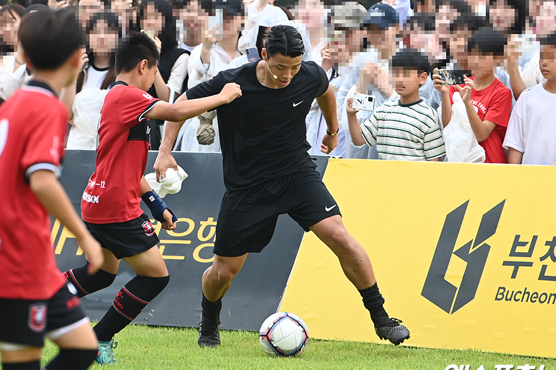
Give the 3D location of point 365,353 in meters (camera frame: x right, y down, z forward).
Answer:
(0.67, 1.29, 12.89)

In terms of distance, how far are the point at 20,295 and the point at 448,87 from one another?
7.43m

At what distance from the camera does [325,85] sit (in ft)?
42.7

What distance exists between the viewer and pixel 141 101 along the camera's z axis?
11623mm

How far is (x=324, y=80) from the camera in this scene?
12962 millimetres

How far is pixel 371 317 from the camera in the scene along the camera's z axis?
12.6 m

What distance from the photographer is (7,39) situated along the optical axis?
20.7 metres

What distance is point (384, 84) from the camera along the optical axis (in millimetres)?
15877

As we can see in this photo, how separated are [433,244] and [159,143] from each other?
15.5 feet

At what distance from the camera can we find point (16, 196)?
7.33 m

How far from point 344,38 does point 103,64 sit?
106 inches

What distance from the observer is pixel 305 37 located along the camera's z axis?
58.6 ft

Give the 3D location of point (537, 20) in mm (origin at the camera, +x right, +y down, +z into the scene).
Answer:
(2363, -1497, 15415)

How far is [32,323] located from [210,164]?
8.85 meters

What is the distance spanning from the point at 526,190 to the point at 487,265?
2.24 ft

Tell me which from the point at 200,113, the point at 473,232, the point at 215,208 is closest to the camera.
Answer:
the point at 200,113

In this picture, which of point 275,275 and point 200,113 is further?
point 275,275

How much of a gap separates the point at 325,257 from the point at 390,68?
2053 millimetres

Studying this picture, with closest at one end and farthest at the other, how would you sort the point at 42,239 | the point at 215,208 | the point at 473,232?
the point at 42,239, the point at 473,232, the point at 215,208

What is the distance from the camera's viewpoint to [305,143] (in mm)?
13264

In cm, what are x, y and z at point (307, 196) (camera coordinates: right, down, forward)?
(22, 9, 1264)

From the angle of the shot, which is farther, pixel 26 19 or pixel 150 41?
pixel 150 41
